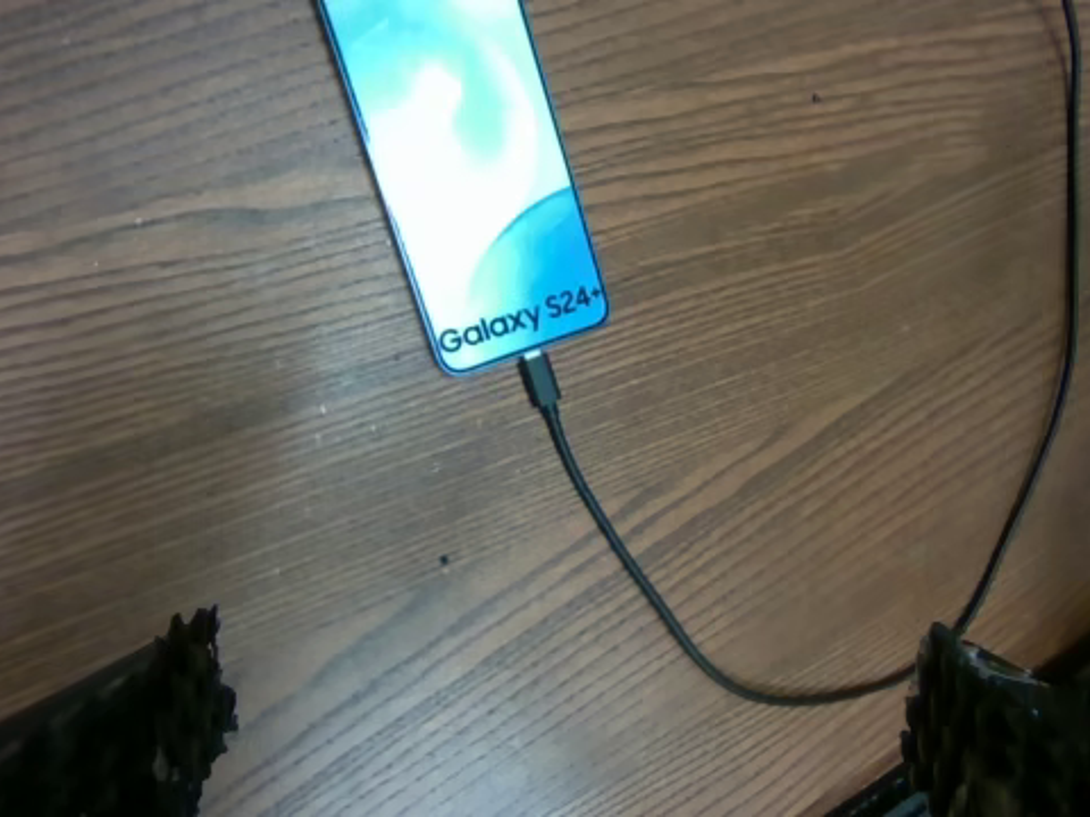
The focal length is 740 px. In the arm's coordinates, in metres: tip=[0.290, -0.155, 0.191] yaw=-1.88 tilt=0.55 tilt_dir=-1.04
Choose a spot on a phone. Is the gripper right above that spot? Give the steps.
Phone: pixel (437, 55)
Spot straight below the gripper: (366, 469)
Error right in the picture ≈ 0.023 m
Error up in the picture ≈ 0.154 m
Picture right, in the arm's axes = (cos(yaw), sin(yaw)) = (cos(-1.88), sin(-1.88)) = (-0.304, -0.953)
Picture up, in the arm's axes = (-sin(yaw), cos(yaw)) = (0.953, -0.304)
Move = error right × picture right + error up × picture up = 0.023 × (-0.304, -0.953) + 0.154 × (0.953, -0.304) = (0.140, -0.069) m
Goal = tip + move = (0.290, -0.155) + (0.140, -0.069) = (0.430, -0.224) m
Length of the move = √(0.140² + (-0.069)²) = 0.156 m
Lined up (within 0.02 m)? 0.156 ≥ 0.02, so no
